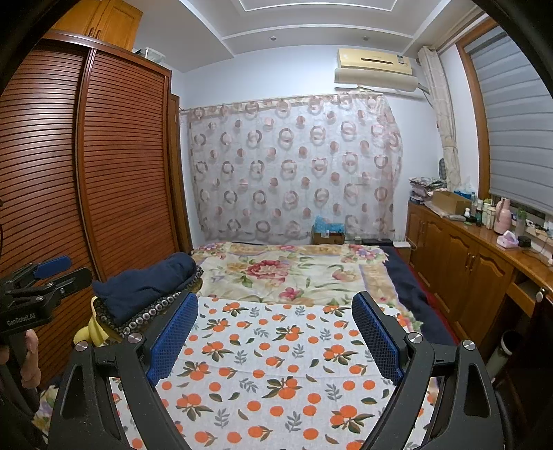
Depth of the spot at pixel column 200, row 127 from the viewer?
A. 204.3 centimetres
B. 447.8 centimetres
A
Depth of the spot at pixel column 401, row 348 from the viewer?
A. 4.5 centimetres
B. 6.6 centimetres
B
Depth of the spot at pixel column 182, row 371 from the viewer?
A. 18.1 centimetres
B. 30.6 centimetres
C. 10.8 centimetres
B
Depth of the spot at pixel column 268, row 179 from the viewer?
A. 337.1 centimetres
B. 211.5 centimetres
B
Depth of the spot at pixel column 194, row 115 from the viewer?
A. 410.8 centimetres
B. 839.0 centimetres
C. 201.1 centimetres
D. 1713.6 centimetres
C
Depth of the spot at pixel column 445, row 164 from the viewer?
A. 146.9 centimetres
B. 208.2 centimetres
A
